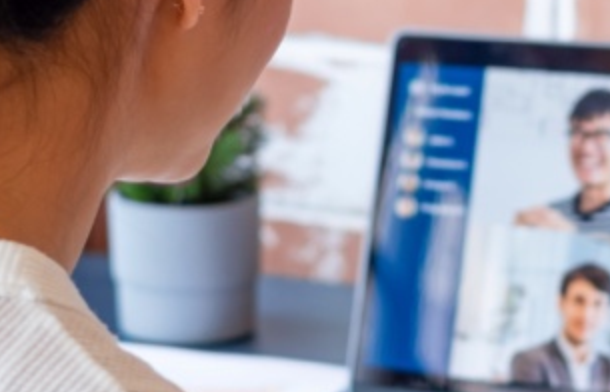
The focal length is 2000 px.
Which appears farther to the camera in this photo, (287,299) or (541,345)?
(287,299)

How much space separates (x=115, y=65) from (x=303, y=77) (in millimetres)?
826

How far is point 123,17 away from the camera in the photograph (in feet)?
2.91

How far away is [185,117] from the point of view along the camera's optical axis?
953 millimetres

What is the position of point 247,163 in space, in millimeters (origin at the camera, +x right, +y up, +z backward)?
(-45, 25, -1552)

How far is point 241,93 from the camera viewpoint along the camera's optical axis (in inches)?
38.9

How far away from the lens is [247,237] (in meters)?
1.51

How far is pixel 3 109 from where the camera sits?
0.86 meters

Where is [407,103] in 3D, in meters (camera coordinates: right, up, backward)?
(0.07, 0.07, -1.41)

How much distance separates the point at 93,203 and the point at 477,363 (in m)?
0.51

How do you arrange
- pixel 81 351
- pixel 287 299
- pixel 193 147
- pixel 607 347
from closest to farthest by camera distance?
pixel 81 351, pixel 193 147, pixel 607 347, pixel 287 299

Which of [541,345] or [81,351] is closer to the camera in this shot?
[81,351]

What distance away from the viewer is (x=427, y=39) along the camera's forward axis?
141cm

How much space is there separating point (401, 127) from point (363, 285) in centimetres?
12

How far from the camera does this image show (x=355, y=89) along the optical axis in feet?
5.56

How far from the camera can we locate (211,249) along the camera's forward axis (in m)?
1.49

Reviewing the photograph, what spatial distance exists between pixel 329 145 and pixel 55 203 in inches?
33.6

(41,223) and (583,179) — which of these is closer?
(41,223)

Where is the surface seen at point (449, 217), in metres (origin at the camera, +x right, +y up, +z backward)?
(0.10, -0.01, -1.39)

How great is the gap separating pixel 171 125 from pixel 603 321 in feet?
1.59

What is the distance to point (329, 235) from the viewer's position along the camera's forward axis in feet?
5.71

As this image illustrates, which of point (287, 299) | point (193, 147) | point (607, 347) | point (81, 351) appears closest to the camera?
point (81, 351)

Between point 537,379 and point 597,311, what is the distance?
61 millimetres
